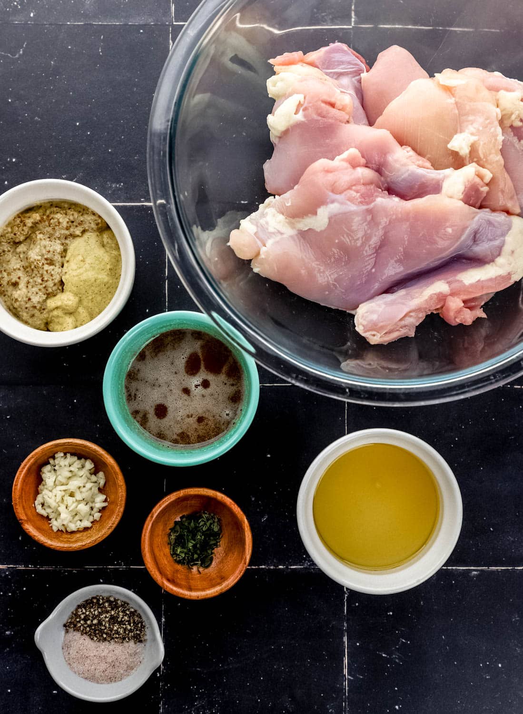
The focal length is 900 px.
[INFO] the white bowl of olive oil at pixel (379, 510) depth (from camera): 50.6 cm
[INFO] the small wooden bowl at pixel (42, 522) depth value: 49.3 cm
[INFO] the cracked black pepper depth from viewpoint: 50.6 cm
